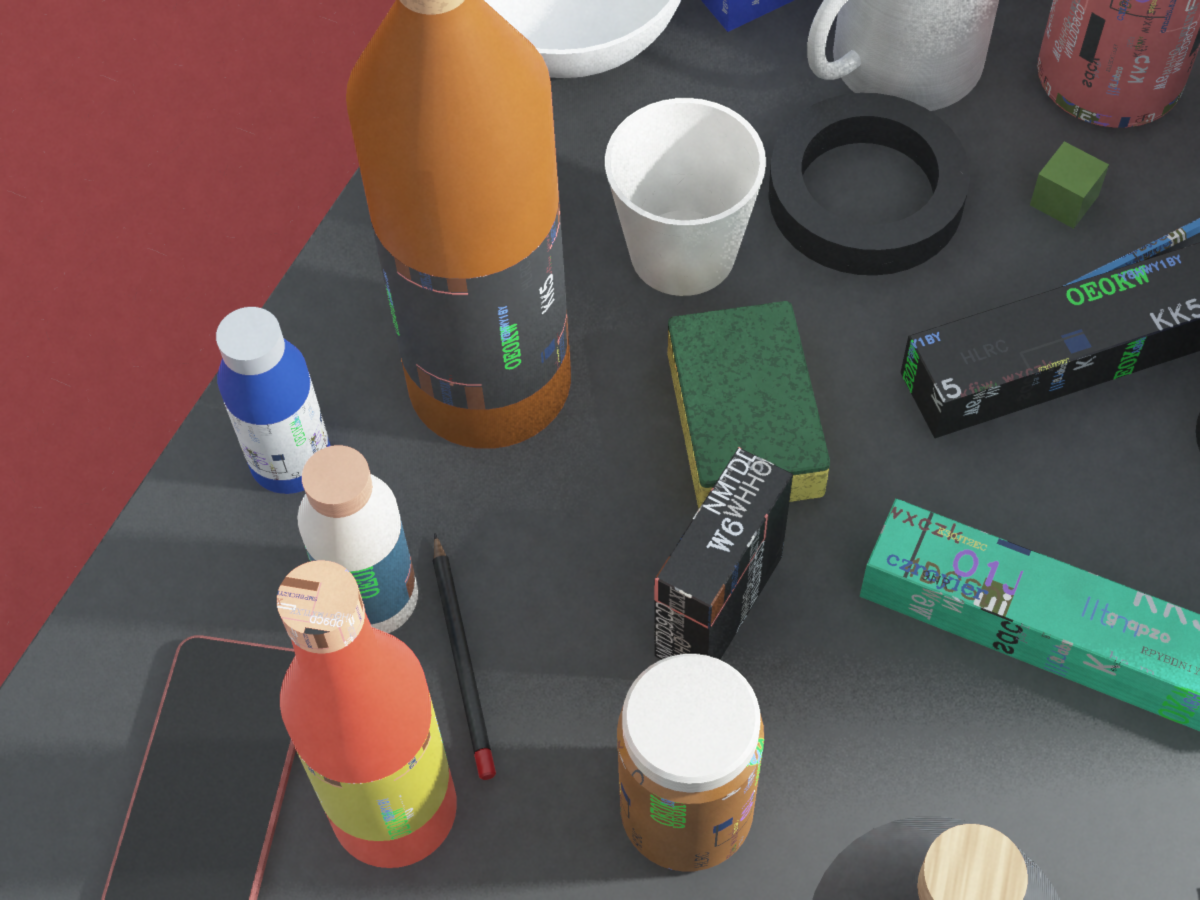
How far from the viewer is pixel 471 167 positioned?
2.556 feet

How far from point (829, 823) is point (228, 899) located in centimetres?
28.0

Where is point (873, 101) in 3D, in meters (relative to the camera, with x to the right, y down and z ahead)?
(0.155, -0.198, 1.060)

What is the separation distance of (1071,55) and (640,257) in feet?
0.89

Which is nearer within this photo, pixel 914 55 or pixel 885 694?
pixel 885 694

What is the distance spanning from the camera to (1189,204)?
104.8cm

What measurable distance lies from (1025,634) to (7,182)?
1341 millimetres

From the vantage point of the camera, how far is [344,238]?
105.1cm

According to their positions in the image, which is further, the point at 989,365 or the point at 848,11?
the point at 848,11

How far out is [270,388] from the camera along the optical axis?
2.925 ft

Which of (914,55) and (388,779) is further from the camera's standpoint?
(914,55)

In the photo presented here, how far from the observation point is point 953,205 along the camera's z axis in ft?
3.35

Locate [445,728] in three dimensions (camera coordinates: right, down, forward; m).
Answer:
(-0.075, 0.135, 0.904)

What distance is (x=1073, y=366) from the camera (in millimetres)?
961

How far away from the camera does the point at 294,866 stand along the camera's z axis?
0.87 metres

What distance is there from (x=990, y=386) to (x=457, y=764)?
32.8 centimetres

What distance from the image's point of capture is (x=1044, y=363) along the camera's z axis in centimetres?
95.4
